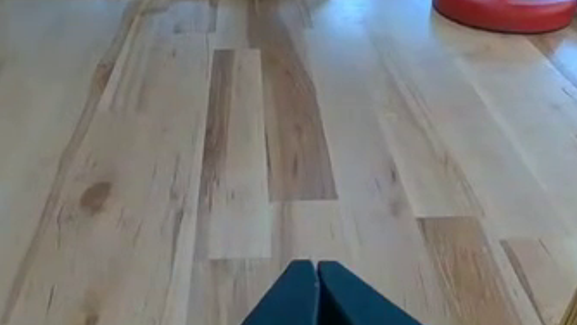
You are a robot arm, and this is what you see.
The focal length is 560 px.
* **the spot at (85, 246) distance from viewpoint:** 0.315 m.
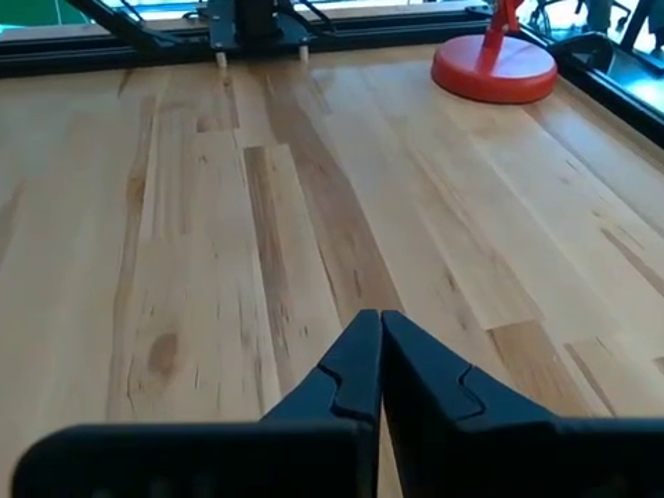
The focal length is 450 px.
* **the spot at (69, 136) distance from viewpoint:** 0.453 m.
